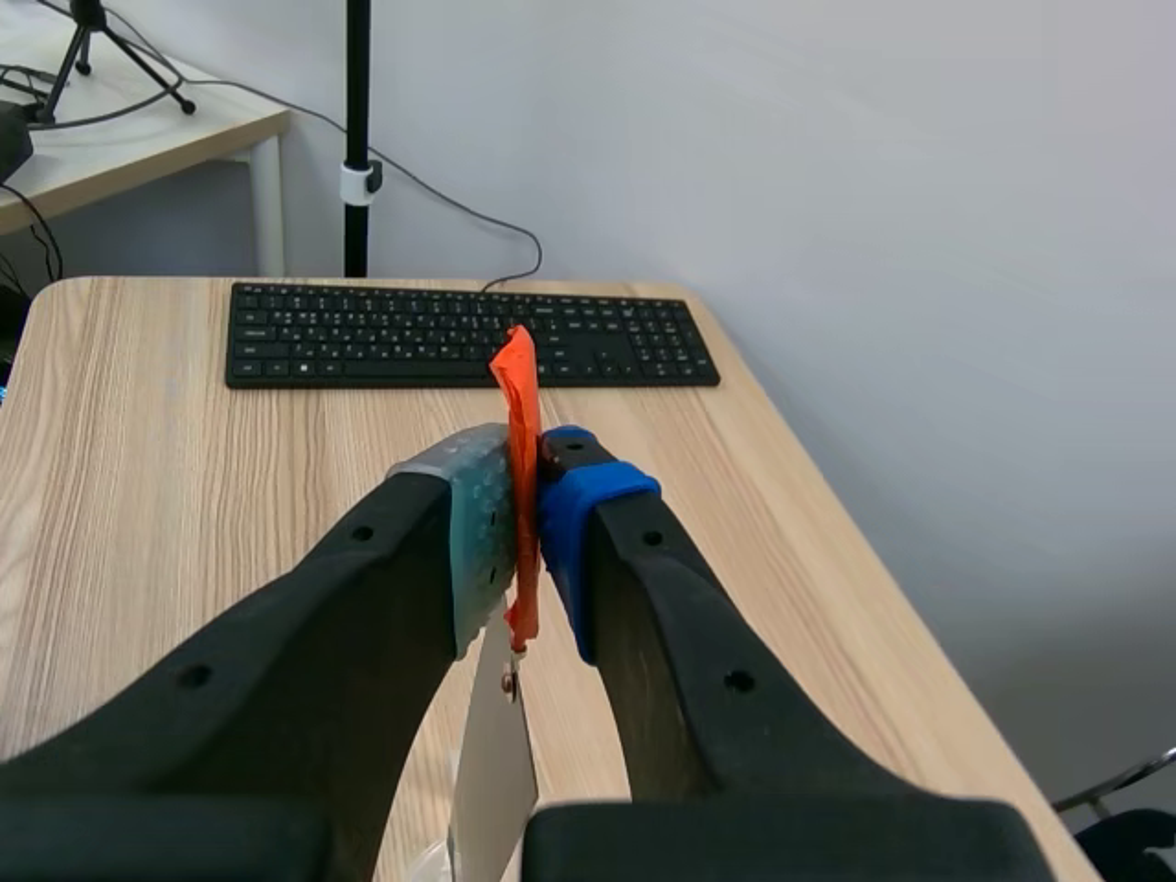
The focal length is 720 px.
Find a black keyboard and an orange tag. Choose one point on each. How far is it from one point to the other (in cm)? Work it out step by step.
Black keyboard: at (469, 331), depth ≈ 61.3 cm
Orange tag: at (524, 498), depth ≈ 12.3 cm
Difference across the image ≈ 14.0 cm
Depth difference = 61.3 - 12.3 = 49.0 cm
Straight-line distance = √(difference across the image² + depth difference²) = √(14.0² + 49.0²) = 51.0 cm
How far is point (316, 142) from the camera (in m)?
0.849
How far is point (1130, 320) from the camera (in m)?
0.620
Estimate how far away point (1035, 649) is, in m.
0.863
